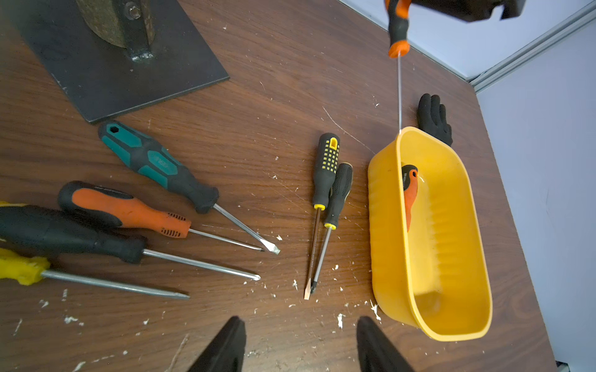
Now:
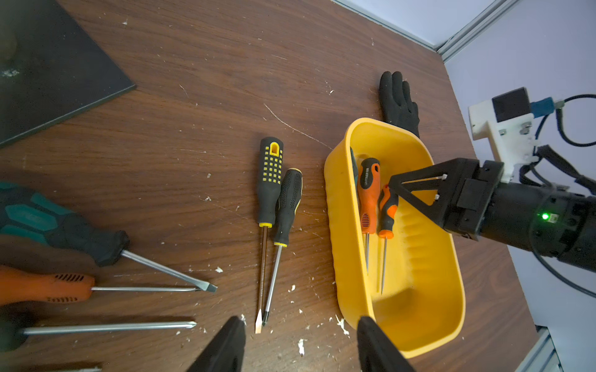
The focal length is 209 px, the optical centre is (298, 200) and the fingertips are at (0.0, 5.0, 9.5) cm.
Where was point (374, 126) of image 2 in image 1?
[419, 135]
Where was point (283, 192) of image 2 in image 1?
[337, 181]
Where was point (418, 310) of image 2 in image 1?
[445, 310]
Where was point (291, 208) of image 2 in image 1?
[342, 195]
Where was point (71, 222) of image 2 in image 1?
[185, 172]
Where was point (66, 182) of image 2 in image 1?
[175, 143]
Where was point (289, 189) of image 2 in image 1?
[342, 179]
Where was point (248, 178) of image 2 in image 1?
[306, 166]
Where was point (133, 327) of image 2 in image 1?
[215, 268]
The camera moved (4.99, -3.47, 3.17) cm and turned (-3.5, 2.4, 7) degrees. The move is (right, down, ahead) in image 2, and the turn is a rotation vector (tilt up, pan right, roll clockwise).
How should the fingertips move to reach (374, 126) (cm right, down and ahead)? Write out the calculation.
Match in image 1: (419, 135)
Lens distortion: small
With the camera's turn undone = (419, 135) rotated by (3.5, -2.4, -7) degrees = (401, 108)
Parallax in x = 401 - 374 = 27 px
Pixels from centre = 401 - 298 = 103 px
Depth = (focal length × move right - pixels from centre × move ahead) / parallax = (209 × 4.99 - 103 × 3.17) / 27 = (1042.91 - 326.51) / 27 = 716.4 / 27 = 26.5 cm
Right of the camera ≈ 9.5 cm
Down from the camera ≈ -8.8 cm
From the fingertips = (right, down, depth) - fingertips = (9.5, -8.8, 26.5) - (0.0, 5.0, 9.5) = (9.5, -13.8, 17.0) cm
Would closing now pinch that exact spot? no
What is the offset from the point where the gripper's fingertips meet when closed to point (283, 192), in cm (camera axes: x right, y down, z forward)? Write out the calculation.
Match in image 1: (337, 181)
Lens distortion: small
With the camera's turn undone = (337, 181) rotated by (3.5, -2.4, -7) degrees = (325, 164)
Parallax in x = 325 - 283 = 42 px
Pixels from centre = 325 - 298 = 27 px
Depth = (focal length × move right - pixels from centre × move ahead) / parallax = (209 × 4.99 - 27 × 3.17) / 42 = (1042.91 - 85.59) / 42 = 957.32 / 42 = 22.8 cm
Right of the camera = (x - centre x) × depth / focal length = (283 - 298) × 22.8 / 209 = -1.6 cm
Down from the camera = (y - centre y) × depth / focal length = (192 - 200) × 22.8 / 209 = -0.9 cm
From the fingertips = (right, down, depth) - fingertips = (-1.6, -0.9, 22.8) - (0.0, 5.0, 9.5) = (-1.6, -5.9, 13.3) cm
Would closing now pinch that exact spot? no
